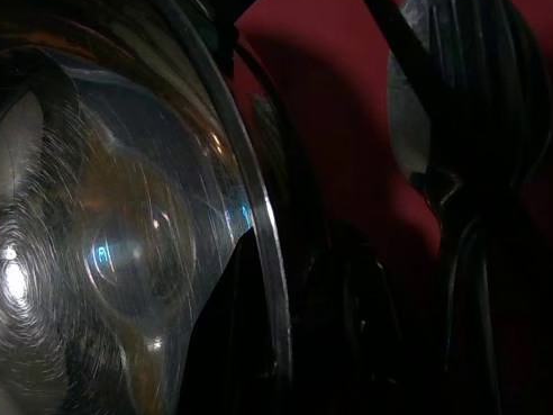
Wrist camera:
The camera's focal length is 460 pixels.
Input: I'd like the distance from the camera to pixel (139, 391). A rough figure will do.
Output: About 134 millimeters from the camera.
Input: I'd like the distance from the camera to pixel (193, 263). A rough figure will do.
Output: About 124 millimeters from the camera.
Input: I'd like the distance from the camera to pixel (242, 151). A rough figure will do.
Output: About 68 millimeters from the camera.
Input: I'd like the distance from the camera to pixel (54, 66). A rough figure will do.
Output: About 131 millimeters from the camera.
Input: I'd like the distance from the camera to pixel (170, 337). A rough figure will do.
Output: About 129 millimeters from the camera.
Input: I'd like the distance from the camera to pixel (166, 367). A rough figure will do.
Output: About 128 millimeters from the camera.
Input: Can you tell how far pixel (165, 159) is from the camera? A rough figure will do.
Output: 124 millimeters or so.
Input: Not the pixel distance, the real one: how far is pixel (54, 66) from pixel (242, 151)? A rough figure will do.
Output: 94 millimeters
